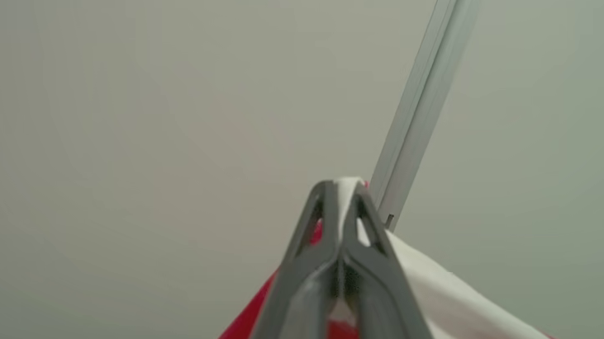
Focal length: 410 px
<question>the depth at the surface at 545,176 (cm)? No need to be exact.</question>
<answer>59</answer>
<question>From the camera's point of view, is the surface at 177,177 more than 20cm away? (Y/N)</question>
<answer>Y</answer>
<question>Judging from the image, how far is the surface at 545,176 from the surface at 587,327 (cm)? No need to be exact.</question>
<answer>35</answer>
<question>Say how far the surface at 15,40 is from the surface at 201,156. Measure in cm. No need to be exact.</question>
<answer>19</answer>
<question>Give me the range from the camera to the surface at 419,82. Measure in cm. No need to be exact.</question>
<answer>48</answer>
